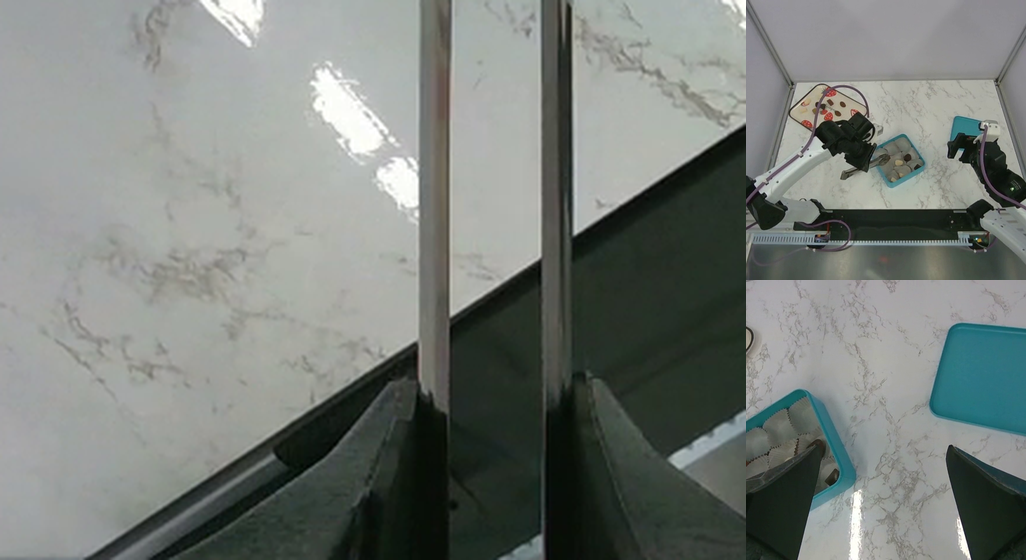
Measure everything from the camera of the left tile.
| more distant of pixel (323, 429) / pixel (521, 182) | Pixel (323, 429). |
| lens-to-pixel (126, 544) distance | 41.5 centimeters. |
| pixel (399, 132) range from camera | 32.0 centimeters. |
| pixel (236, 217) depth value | 33.4 centimeters. |
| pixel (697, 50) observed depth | 30.9 centimeters. |
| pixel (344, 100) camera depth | 31.4 centimeters. |
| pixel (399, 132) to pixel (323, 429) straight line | 13.5 centimeters. |
